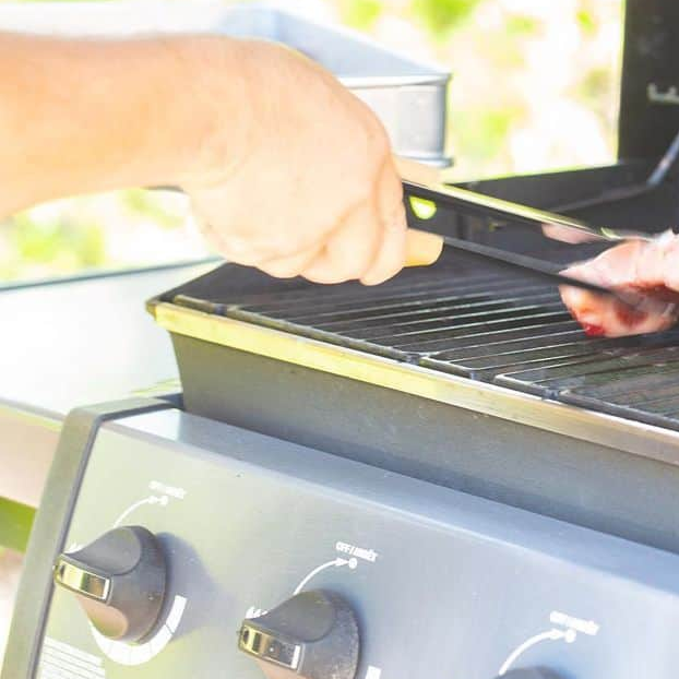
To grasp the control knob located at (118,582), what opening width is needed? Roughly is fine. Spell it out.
five centimetres
